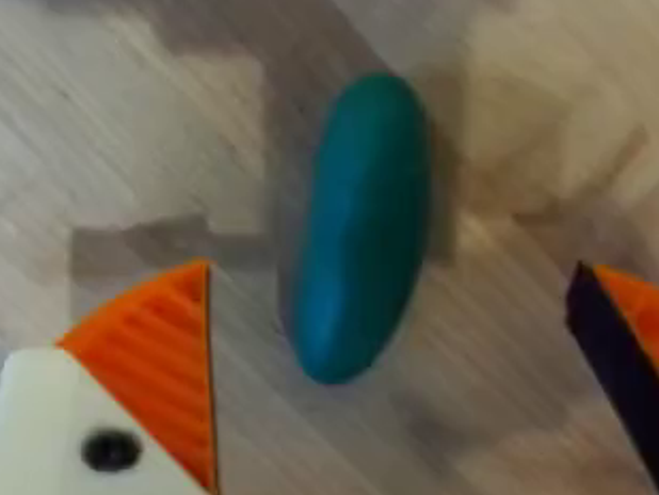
**Depth reading at the vegetable at (x=365, y=225), in inches? Tell me briefly.**
Maybe 8.2 in.

**Given 10 in, is the spot at (x=229, y=11) nearer the camera than that?**
yes

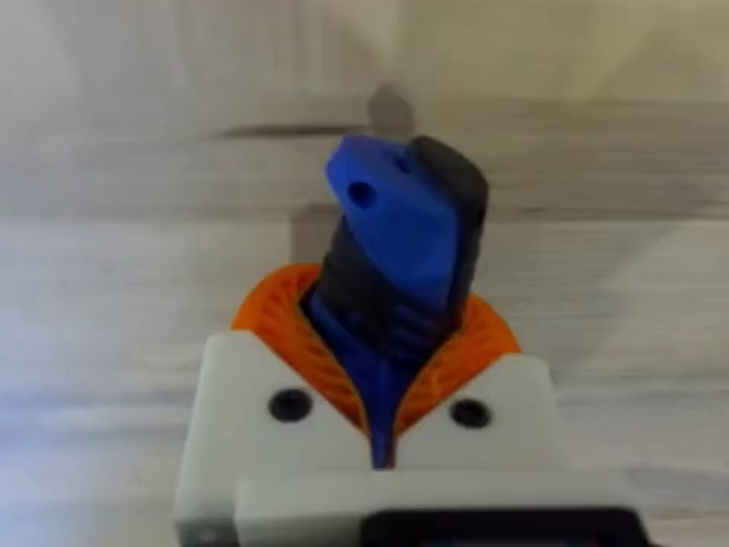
**Depth reading at the spot at (x=313, y=73), in inches? Tell me briefly.**
Maybe 7.3 in.

**Given 16 in, is the spot at (x=181, y=123) nearer the camera than that?**
yes

